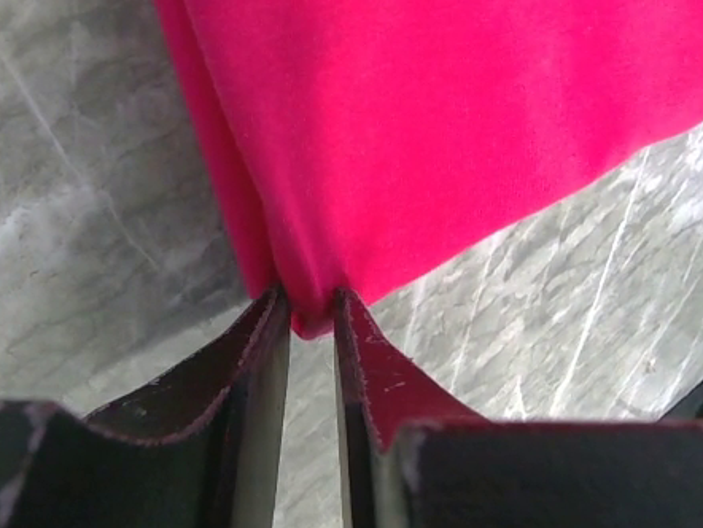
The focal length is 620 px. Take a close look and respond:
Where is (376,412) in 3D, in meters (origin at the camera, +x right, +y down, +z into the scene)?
(0.003, 0.018, 0.077)

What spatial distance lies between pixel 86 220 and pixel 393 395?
74 mm

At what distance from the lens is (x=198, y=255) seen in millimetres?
141

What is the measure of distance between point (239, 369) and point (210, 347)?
0.01 metres

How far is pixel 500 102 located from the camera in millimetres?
160

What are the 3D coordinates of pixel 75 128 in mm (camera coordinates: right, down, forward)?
(-51, -25, 112)

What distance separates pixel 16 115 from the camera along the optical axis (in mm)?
105

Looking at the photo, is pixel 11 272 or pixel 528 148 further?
pixel 528 148

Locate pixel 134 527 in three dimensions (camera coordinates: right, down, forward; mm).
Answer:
(-17, 21, 50)

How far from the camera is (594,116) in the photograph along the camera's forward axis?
18.1 centimetres

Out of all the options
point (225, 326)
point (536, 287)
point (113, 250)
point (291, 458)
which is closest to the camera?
point (113, 250)

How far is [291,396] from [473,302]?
0.232 ft

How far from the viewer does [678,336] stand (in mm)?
345

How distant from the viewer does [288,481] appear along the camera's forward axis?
203 mm

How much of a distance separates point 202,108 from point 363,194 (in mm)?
45

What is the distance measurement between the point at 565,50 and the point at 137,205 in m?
0.12

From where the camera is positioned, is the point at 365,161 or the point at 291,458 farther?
the point at 291,458

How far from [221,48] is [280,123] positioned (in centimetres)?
2.0

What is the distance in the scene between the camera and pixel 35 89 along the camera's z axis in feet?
0.34

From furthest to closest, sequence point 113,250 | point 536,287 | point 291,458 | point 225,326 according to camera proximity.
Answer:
point 536,287, point 291,458, point 225,326, point 113,250

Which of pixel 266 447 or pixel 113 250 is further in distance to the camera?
pixel 113 250

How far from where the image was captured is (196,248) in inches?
5.51

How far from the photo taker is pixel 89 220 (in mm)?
122
